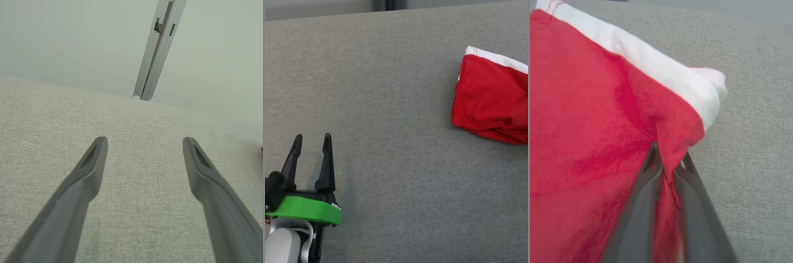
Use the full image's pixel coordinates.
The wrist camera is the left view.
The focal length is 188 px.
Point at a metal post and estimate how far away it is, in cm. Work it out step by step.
Position in the image: (156, 49)
Edge pixels: (146, 44), (168, 51)
Size in pixels = √((168 − 146)² + (51 − 44)²) = 23 px
Real size ≈ 7.7 cm
Distance = focal length × real size ÷ size in pixels = 188 × 7.7 ÷ 23 = 62.9 cm
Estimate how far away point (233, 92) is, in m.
0.76
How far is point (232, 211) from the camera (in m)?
0.06
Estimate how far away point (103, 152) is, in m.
0.10
